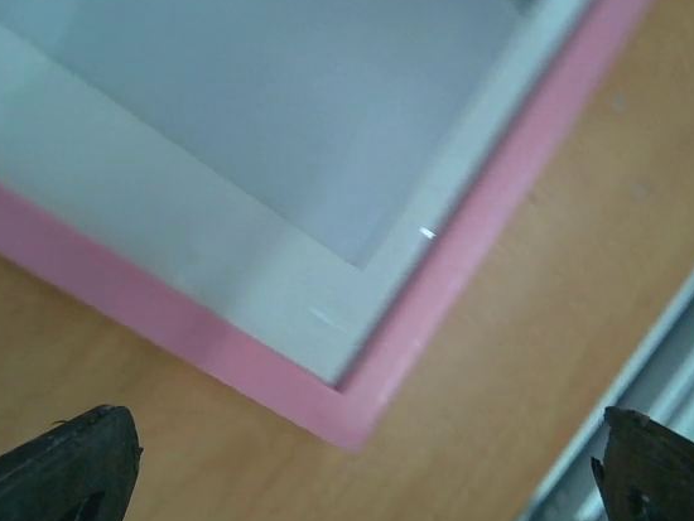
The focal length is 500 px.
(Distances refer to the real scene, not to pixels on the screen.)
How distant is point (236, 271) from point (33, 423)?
10.0 centimetres

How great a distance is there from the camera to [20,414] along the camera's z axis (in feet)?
0.655

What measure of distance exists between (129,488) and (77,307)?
0.128 metres

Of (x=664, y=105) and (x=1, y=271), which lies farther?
(x=664, y=105)

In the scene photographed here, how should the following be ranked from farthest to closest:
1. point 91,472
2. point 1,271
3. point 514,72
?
point 514,72 → point 1,271 → point 91,472

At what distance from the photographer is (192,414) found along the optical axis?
0.699 ft

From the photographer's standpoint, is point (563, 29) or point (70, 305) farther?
point (563, 29)

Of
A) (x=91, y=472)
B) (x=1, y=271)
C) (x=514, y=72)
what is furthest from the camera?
(x=514, y=72)

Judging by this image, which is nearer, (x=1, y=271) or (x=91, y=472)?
(x=91, y=472)

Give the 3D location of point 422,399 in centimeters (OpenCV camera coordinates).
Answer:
(3.6, 6.6, 23.3)

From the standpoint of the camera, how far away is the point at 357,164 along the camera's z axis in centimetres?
21.8

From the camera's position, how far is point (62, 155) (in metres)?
0.195

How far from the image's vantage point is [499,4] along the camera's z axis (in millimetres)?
224

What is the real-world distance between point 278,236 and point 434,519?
0.517ft

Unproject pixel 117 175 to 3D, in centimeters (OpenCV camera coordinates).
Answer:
(-9.1, -3.4, 19.9)

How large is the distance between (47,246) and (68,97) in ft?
0.192

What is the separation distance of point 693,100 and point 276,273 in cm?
23.2

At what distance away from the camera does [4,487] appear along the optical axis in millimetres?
65

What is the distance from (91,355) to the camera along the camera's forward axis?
20.3 centimetres

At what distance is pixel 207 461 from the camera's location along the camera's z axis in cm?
21.6

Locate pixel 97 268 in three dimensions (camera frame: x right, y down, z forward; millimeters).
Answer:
(-96, 3, 193)

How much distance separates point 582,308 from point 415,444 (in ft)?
0.356

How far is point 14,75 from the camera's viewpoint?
0.189m
